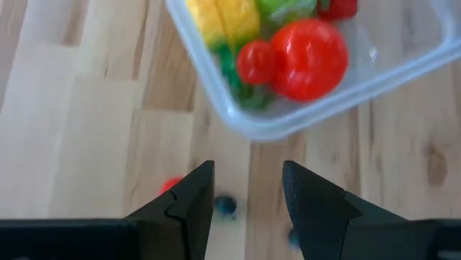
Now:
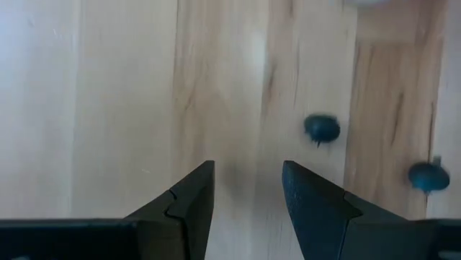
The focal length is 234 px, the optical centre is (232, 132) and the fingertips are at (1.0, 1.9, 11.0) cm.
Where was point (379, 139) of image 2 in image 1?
[269, 208]
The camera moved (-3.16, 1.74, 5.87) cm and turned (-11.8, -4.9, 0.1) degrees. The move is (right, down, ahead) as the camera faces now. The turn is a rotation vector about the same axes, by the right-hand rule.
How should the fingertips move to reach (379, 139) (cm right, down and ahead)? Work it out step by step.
Match in image 1: (269, 208)
Lens distortion: small
Corrected for the turn = (269, 208) rotated by (11.8, 4.9, -0.1) degrees = (288, 158)
Disparity in x = 288 - 379 = -91 px
Pixels from centre = 288 - 232 = 56 px
Depth = (focal length * move right - pixels from centre * move ahead) / disparity = (234 * (-3.16) - 56 * 5.87) / (-91) = (-739.44 - 328.72) / (-91) = -1068.16 / (-91) = 11.7 cm
Right of the camera = (x - centre x) * depth / focal length = (379 - 232) * 11.7 / 234 = 7.3 cm
Down from the camera = (y - centre y) * depth / focal length = (139 - 132) * 11.7 / 234 = 0.3 cm
From the fingertips = (right, down, depth) - fingertips = (7.3, 0.3, 11.7) - (1.0, 1.9, 11.0) = (6.3, -1.6, 0.7) cm
Between the fingers? no
